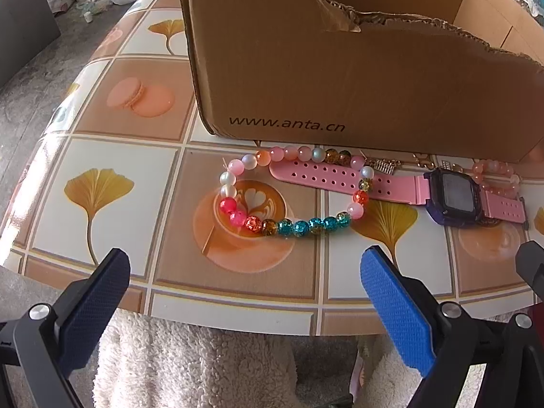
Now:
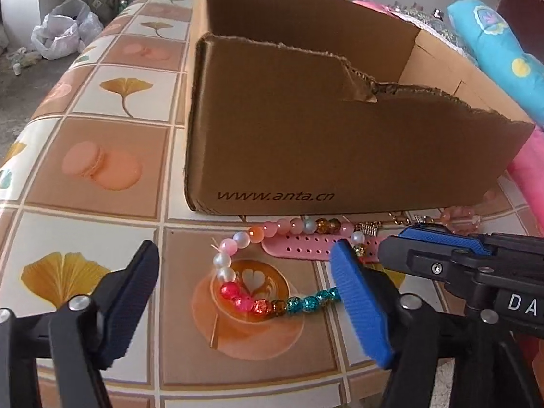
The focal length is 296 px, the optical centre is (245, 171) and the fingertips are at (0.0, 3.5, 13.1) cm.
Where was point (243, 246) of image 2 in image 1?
[250, 167]
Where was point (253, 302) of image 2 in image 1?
[246, 218]
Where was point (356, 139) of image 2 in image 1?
[354, 70]
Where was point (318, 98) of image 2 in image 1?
[301, 30]
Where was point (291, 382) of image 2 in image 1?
[268, 300]
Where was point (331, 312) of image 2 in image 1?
[323, 241]
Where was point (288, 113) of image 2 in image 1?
[275, 44]
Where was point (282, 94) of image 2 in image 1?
[264, 28]
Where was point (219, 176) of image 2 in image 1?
[227, 103]
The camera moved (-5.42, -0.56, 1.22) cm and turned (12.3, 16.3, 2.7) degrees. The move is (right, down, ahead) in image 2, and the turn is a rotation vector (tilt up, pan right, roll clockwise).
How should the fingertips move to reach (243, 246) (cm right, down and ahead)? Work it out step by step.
Same point in image 1: (250, 167)
Lens distortion: small
Corrected for the turn = (250, 167) rotated by (-12.3, -16.3, -2.7) degrees = (164, 235)
Disparity in x = 164 - 243 = -79 px
Pixels from centre = 164 - 245 = -81 px
Depth = (focal length * move right - pixels from centre * move ahead) / disparity = (296 * (-5.42) - (-81) * 1.22) / (-79) = (-1604.32 - (-98.82)) / (-79) = -1505.5 / (-79) = 19.1 cm
Right of the camera = (x - centre x) * depth / focal length = (243 - 245) * 19.1 / 296 = -0.1 cm
Down from the camera = (y - centre y) * depth / focal length = (246 - 171) * 19.1 / 296 = 4.8 cm
Offset = (right, down, depth) - fingertips = (-0.1, 4.8, 19.1) - (0.0, 3.5, 13.1) = (-0.1, 1.3, 6.0) cm
Would closing now pinch that exact spot? no
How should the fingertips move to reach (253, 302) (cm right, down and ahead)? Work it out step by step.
Same point in image 1: (246, 218)
Lens distortion: small
Corrected for the turn = (246, 218) rotated by (-12.3, -16.3, -2.7) degrees = (161, 292)
Disparity in x = 161 - 253 = -92 px
Pixels from centre = 161 - 245 = -84 px
Depth = (focal length * move right - pixels from centre * move ahead) / disparity = (296 * (-5.42) - (-84) * 1.22) / (-92) = (-1604.32 - (-102.48)) / (-92) = -1501.84 / (-92) = 16.3 cm
Right of the camera: about 0.5 cm
Down from the camera: about 7.8 cm
Offset = (right, down, depth) - fingertips = (0.5, 7.8, 16.3) - (0.0, 3.5, 13.1) = (0.5, 4.3, 3.2) cm
Would closing now pinch that exact spot? no
